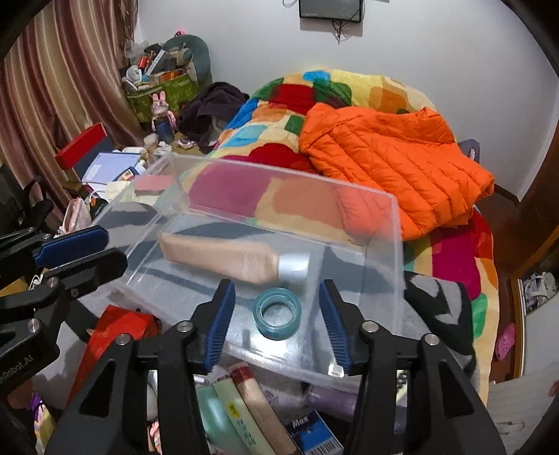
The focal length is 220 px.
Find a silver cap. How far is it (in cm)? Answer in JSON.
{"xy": [293, 264], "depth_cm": 19.2}
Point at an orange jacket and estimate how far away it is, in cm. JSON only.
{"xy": [410, 157], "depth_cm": 35.3}
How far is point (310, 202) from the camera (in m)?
0.212
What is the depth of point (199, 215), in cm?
26.4
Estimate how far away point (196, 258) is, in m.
0.191
